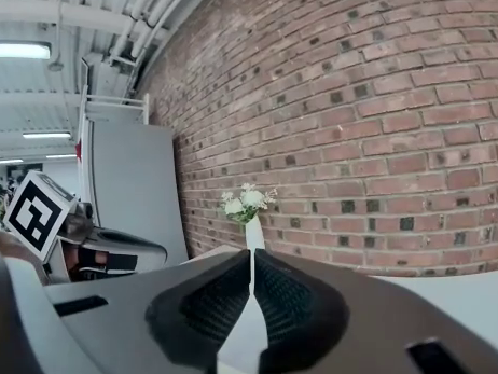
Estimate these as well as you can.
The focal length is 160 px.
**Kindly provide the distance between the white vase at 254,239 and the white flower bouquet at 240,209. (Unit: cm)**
16.5

